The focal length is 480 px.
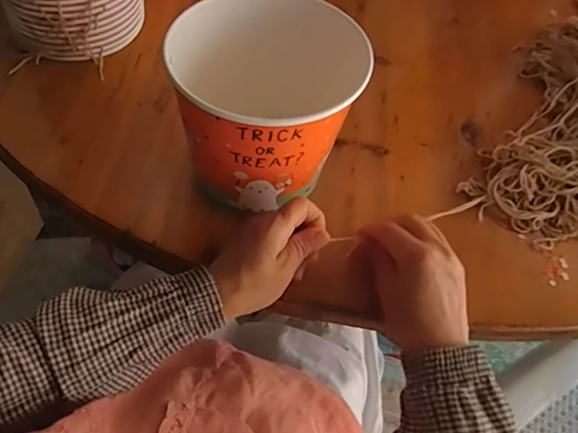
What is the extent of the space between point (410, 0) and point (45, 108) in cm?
50.4

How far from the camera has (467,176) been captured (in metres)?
0.520

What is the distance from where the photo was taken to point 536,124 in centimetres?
57.0

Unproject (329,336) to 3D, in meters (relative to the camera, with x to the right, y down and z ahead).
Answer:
(0.047, 0.151, 0.602)

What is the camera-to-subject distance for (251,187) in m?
0.429

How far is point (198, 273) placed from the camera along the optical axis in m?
0.368

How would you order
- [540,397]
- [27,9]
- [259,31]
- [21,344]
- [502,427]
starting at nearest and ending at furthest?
[21,344], [502,427], [259,31], [27,9], [540,397]

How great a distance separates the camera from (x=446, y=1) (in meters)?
0.724

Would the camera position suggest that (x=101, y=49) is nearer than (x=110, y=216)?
No

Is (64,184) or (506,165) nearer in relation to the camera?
(64,184)

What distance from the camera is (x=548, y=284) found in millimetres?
461

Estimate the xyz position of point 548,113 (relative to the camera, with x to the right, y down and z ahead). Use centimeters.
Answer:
(27.9, -11.1, 58.6)

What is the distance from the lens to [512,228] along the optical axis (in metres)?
0.491

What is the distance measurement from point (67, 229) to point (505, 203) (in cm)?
115.0

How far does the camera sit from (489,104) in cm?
59.0

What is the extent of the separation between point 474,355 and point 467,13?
517 millimetres

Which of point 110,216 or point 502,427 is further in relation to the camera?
point 110,216

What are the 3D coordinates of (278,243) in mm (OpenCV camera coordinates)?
(-10, 22, 376)

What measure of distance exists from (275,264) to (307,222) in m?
0.049

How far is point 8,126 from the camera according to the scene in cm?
49.2

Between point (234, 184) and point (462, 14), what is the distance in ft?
1.516

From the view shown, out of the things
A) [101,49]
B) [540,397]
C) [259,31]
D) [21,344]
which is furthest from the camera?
[540,397]

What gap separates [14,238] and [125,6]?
0.807 m
